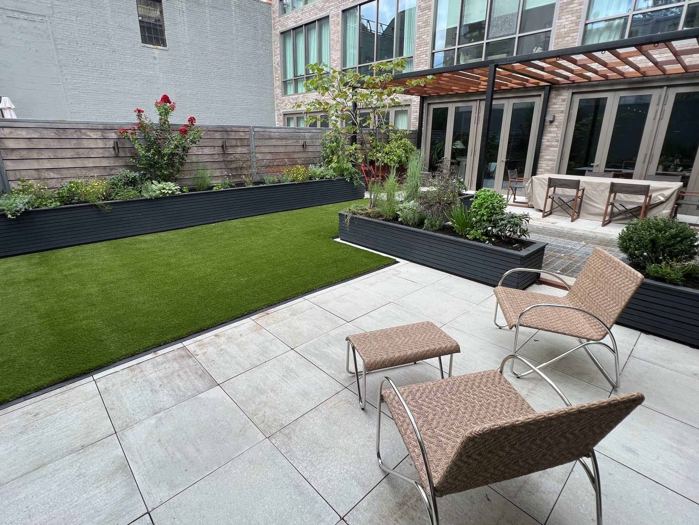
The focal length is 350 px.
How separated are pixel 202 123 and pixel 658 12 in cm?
1336

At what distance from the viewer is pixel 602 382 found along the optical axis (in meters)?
2.49

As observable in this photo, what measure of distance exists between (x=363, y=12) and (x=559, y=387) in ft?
39.2

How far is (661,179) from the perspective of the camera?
6.72 metres

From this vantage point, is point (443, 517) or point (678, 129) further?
point (678, 129)

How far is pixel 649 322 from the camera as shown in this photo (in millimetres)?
3074

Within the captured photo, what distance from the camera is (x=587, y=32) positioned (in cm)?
690

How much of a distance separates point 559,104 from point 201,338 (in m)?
8.51

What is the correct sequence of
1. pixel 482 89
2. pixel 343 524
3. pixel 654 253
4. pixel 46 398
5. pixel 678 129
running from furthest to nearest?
1. pixel 482 89
2. pixel 678 129
3. pixel 654 253
4. pixel 46 398
5. pixel 343 524

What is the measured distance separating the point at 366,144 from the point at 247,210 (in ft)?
9.35

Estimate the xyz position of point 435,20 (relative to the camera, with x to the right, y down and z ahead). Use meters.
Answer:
(2.28, -6.44, 8.91)

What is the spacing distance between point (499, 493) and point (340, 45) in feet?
42.0

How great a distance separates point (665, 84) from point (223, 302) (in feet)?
27.9

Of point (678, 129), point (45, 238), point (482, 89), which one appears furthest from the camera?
point (482, 89)

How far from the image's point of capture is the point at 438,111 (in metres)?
9.53

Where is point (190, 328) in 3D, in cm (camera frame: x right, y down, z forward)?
(-143, 58, 309)

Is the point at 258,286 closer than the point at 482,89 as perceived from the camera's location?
Yes

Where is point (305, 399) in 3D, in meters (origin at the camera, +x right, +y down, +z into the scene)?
(-0.30, 0.89, 2.31)

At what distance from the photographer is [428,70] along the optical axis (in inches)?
237

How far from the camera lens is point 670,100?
6.41m

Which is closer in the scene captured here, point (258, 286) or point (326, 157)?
point (258, 286)

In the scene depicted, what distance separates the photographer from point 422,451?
1.30 metres

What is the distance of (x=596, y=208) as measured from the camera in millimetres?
6613
